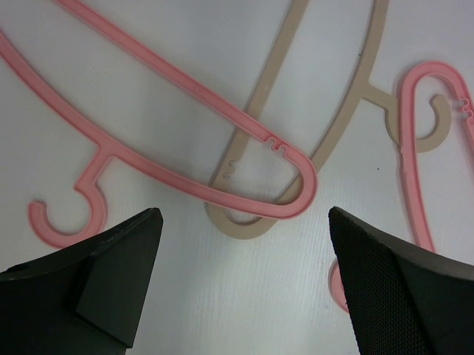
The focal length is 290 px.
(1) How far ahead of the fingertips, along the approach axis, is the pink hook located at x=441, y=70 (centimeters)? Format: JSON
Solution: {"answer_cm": 23.2}
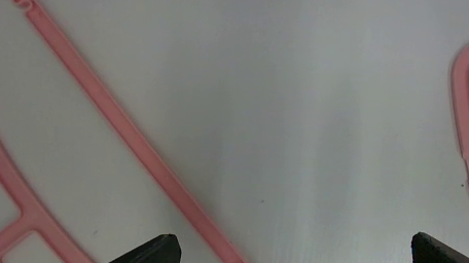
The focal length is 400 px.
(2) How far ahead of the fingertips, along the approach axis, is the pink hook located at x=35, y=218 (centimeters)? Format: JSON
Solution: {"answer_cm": 10.6}
